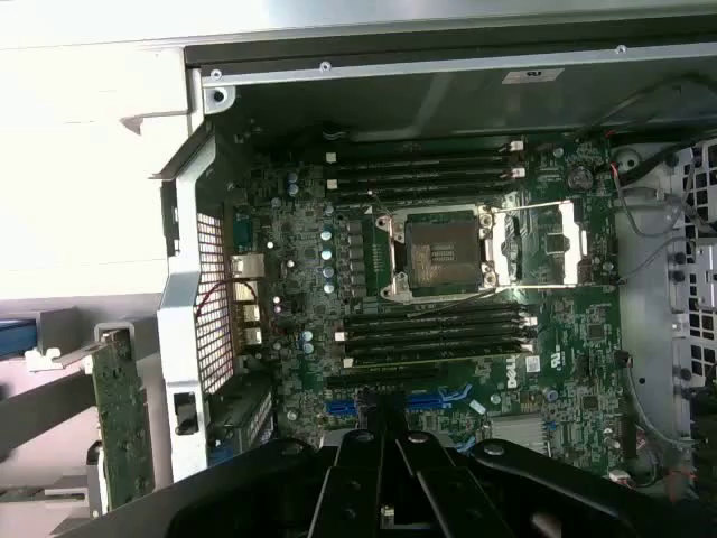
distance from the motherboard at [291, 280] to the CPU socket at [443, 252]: 12 centimeters
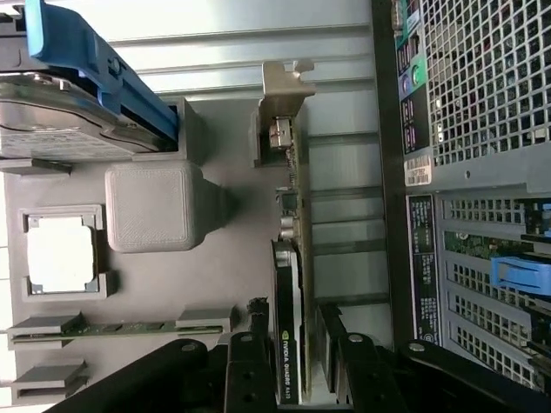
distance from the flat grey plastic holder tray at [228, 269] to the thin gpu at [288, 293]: 9 centimeters
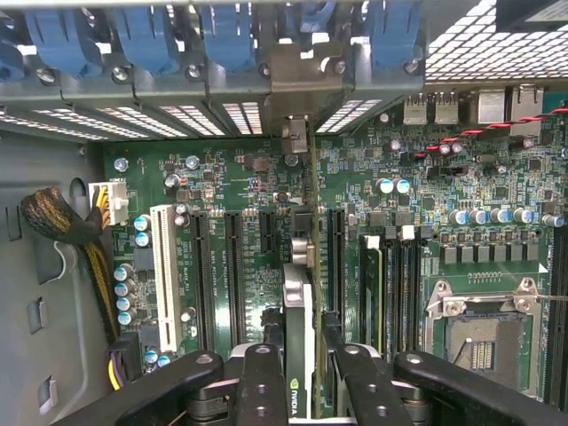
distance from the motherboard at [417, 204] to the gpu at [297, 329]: 12 centimeters
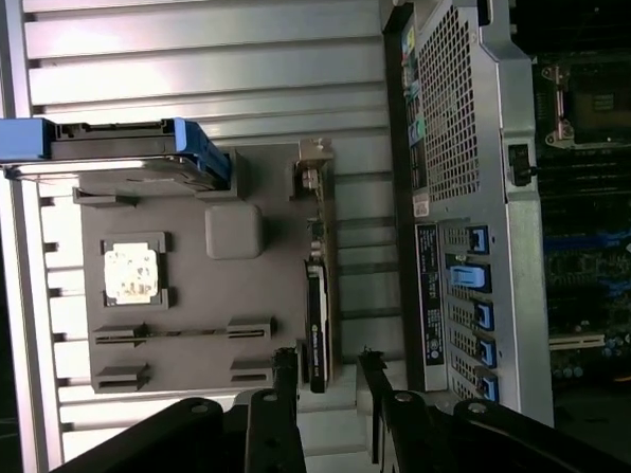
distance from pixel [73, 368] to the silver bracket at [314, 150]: 30 centimeters
